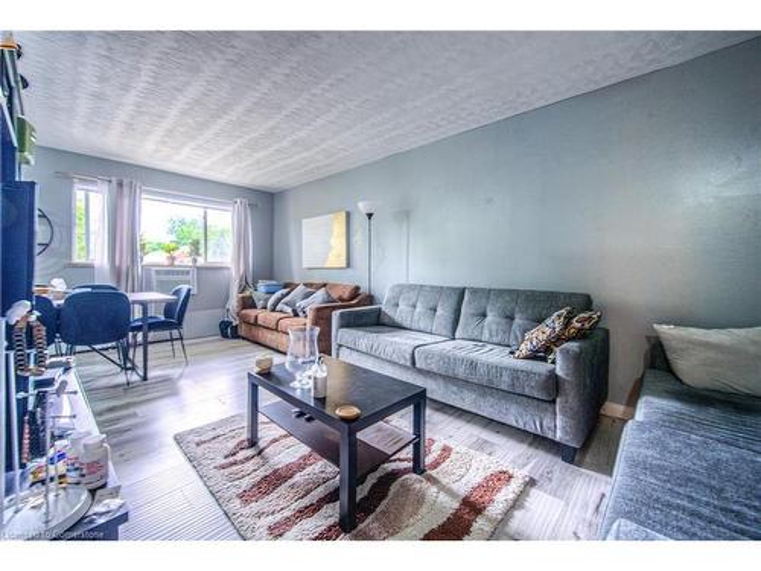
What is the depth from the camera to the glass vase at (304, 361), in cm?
171.1
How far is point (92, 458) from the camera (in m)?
0.844
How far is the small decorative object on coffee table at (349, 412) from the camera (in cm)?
125.1
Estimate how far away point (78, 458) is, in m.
0.838
